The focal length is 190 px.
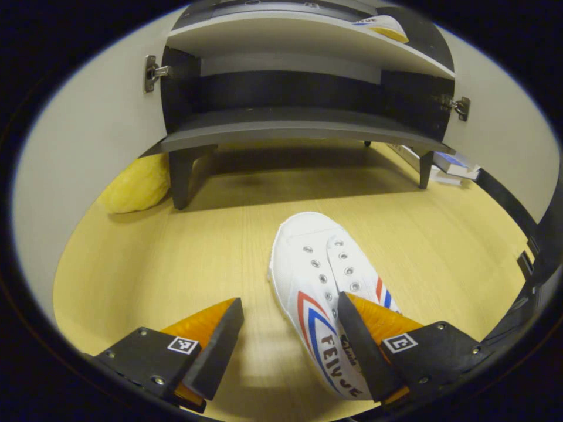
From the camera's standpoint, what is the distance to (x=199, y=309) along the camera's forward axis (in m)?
0.147

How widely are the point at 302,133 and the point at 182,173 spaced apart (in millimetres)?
166

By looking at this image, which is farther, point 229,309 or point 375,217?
point 375,217

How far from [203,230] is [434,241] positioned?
12.82 inches

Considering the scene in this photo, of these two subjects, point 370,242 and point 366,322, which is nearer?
point 366,322

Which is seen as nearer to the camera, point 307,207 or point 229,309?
point 229,309

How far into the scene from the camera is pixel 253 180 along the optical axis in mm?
311

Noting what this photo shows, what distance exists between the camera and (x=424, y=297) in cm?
14.3

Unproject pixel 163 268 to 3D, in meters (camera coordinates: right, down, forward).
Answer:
(-0.140, 0.076, 0.180)

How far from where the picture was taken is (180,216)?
0.245 m

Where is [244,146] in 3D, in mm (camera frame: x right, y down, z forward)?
(-91, -179, 427)

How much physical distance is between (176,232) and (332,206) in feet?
0.728

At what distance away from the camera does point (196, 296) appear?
15.8cm

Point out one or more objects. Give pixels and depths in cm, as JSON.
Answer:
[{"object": "shoe cabinet", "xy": [291, 126], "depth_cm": 18.7}, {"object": "yellow wood floor", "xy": [180, 258], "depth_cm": 19.3}]

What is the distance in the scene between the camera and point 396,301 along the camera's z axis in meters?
0.147

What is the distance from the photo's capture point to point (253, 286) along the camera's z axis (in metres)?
0.171

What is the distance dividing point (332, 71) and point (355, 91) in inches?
3.45

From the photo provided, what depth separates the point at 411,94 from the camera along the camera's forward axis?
0.874ft
